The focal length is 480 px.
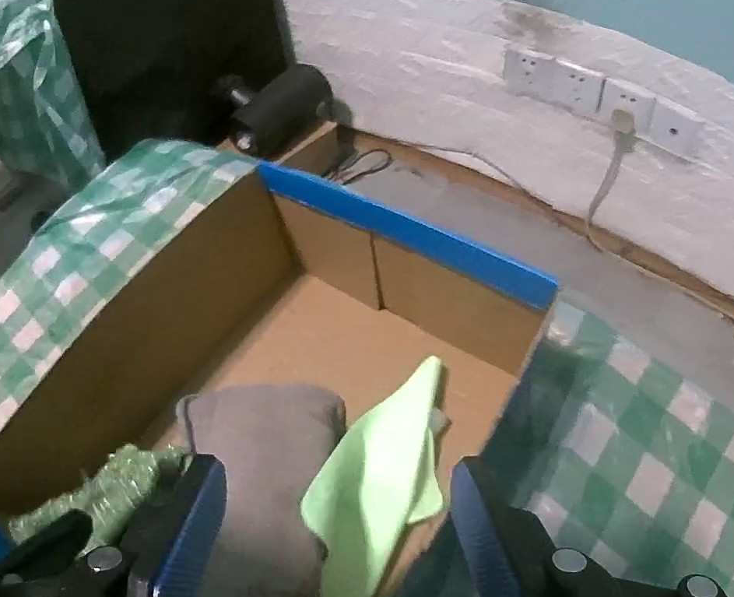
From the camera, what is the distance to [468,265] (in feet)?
0.879

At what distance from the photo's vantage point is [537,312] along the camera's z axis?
0.259 m

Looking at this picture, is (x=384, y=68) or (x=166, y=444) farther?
(x=384, y=68)

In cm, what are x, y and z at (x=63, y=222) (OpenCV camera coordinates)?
(-35.0, -9.7, 47.6)

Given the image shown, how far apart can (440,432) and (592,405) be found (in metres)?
0.105

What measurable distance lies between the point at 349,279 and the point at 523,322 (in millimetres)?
146

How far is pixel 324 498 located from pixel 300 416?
0.064 meters

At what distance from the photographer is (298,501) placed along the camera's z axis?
224 millimetres

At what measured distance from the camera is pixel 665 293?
0.790m

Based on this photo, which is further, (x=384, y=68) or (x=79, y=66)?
(x=384, y=68)

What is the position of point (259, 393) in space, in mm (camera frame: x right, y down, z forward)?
(-73, 64, 318)

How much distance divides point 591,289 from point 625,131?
299 mm

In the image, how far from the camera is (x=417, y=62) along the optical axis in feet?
2.763

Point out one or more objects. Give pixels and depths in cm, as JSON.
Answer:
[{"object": "box", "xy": [126, 341], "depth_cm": 28.9}, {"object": "light green cloth", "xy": [383, 473], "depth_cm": 27.7}]

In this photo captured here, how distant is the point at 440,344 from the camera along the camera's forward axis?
1.150 feet

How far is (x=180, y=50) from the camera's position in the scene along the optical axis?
765mm

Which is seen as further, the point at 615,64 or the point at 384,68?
the point at 384,68

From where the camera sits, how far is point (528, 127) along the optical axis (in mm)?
804
